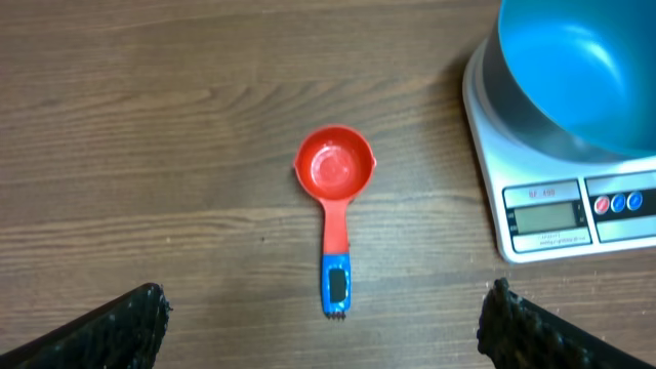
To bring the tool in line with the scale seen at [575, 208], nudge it right.
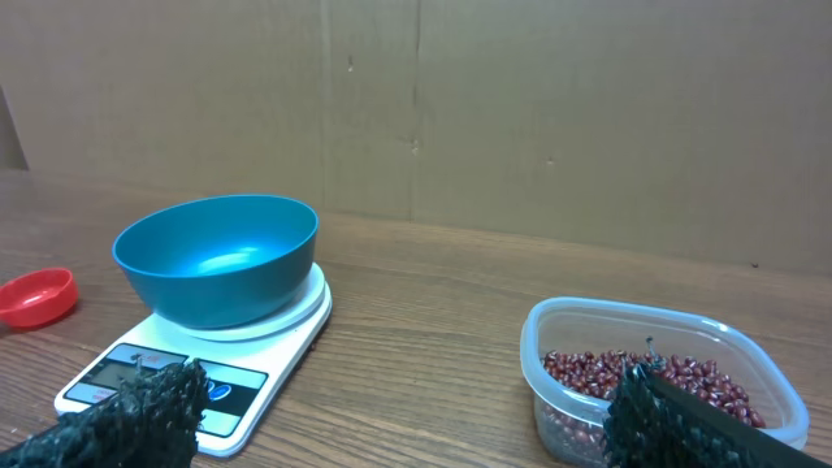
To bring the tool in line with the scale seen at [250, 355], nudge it left.
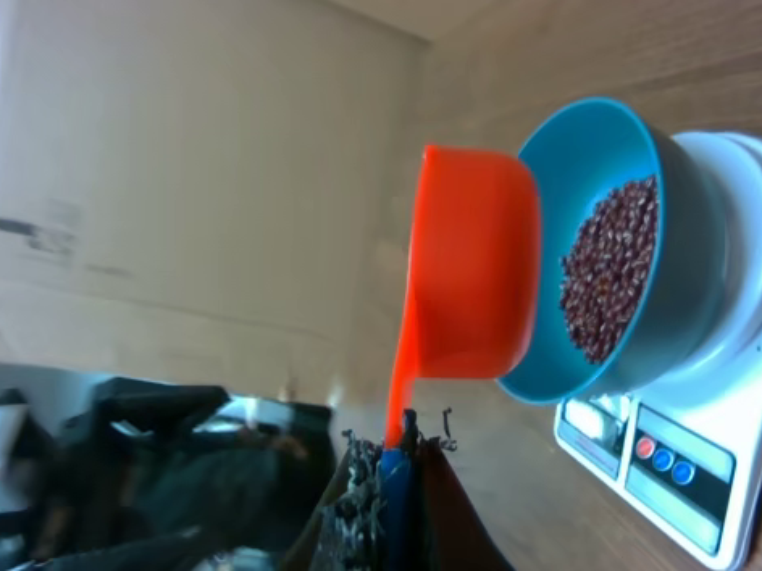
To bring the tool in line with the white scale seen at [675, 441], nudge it right.
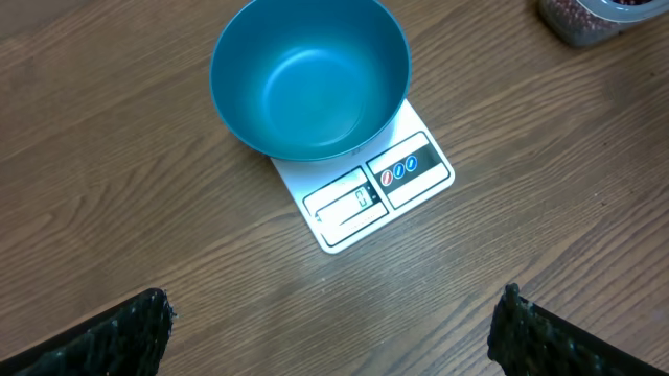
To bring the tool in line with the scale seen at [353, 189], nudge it right.
